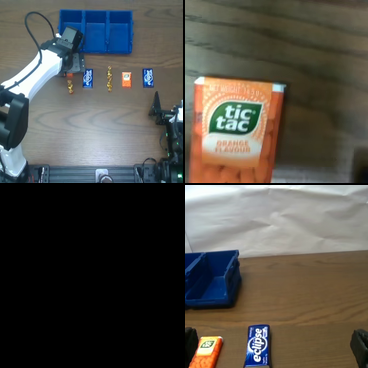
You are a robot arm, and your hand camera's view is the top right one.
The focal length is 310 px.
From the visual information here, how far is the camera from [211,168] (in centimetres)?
13.3

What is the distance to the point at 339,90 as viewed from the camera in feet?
0.496

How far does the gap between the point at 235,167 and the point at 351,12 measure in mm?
87

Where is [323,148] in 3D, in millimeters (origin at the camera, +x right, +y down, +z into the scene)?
(22, 28, 153)

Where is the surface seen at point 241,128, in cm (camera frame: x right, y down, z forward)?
(-1.5, 1.6, 13.2)

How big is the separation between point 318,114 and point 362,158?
0.031 m

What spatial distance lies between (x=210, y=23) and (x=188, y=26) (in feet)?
0.033

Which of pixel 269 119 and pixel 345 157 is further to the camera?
pixel 345 157

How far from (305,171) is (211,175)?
1.84 inches

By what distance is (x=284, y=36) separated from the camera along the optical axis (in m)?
0.146

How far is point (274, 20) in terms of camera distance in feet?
0.473

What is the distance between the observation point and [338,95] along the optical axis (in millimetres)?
151

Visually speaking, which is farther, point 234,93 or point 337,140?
point 337,140

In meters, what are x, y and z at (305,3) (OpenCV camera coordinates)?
(0.012, -0.040, 0.146)

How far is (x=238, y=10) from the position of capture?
5.57 inches

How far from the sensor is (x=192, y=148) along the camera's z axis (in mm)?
131

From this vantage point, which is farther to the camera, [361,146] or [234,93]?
[361,146]

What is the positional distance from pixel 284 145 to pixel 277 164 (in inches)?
0.40

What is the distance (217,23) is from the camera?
5.54 inches

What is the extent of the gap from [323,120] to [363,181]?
35 mm

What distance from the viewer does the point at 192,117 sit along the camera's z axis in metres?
0.142
